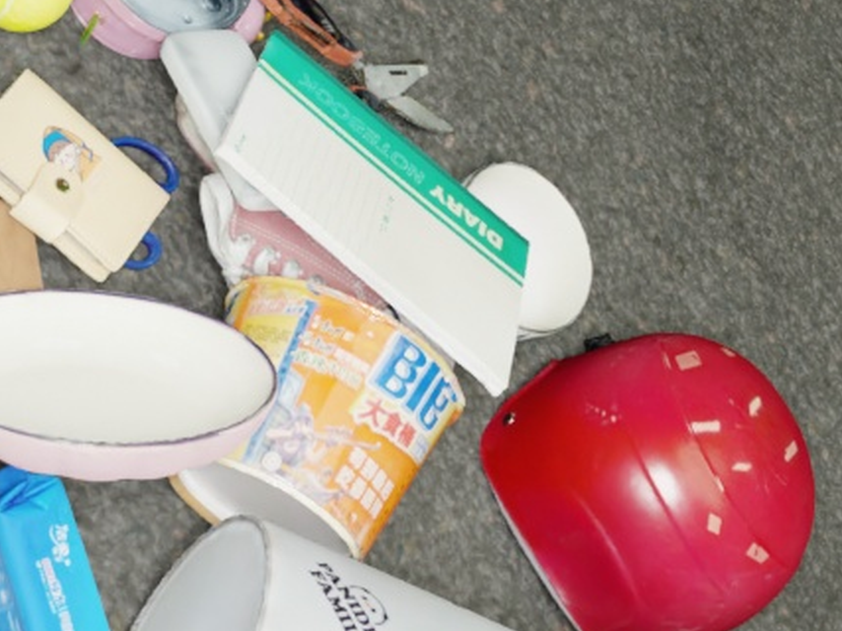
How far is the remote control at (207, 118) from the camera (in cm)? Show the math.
Opposite edges: (222, 30), (245, 210)
Physical span parallel to the image plane ~ 10.5 cm
Span in the image = sqrt((245 - 222)**2 + (210 - 30)**2) = 181 px
Focal length ~ 1810 px
Depth = focal length * physical span / span in the image = 1810 * 10.5 / 181 = 105.0 cm
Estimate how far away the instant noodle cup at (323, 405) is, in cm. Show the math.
Opposite edges: (226, 320), (464, 395)
Physical span parallel to the image plane ~ 14.0 cm
Span in the image = sqrt((464 - 226)**2 + (395 - 320)**2) = 250 px
Depth = focal length * physical span / span in the image = 1810 * 14.0 / 250 = 101.4 cm
